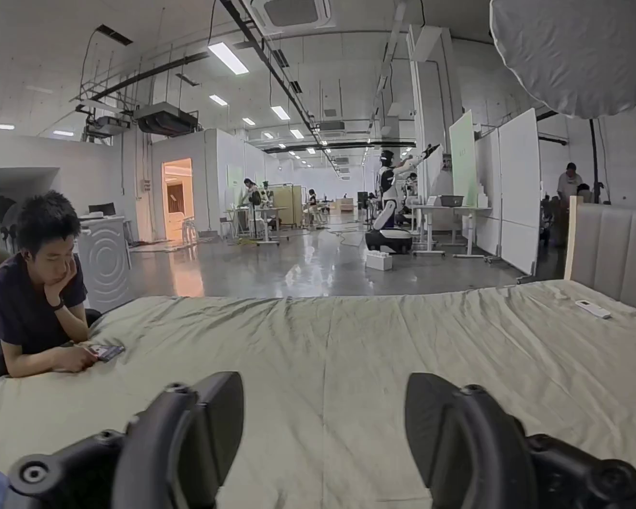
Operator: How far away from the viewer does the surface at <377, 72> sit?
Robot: Seen from the camera, the surface at <377, 72> lies at a depth of 601.4 cm.
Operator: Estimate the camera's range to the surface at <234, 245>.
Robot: The distance from the camera to the surface at <234, 245> is 558.8 cm.
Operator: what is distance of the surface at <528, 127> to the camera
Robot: Measured from the camera, the surface at <528, 127> is 202.8 cm away.
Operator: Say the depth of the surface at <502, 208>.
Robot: The distance between the lens and the surface at <502, 208> is 291.7 cm.
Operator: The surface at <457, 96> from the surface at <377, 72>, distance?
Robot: Measured point to point, the surface at <457, 96> and the surface at <377, 72> are 225.2 cm apart.
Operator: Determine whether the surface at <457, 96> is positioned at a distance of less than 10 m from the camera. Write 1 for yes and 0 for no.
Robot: 1
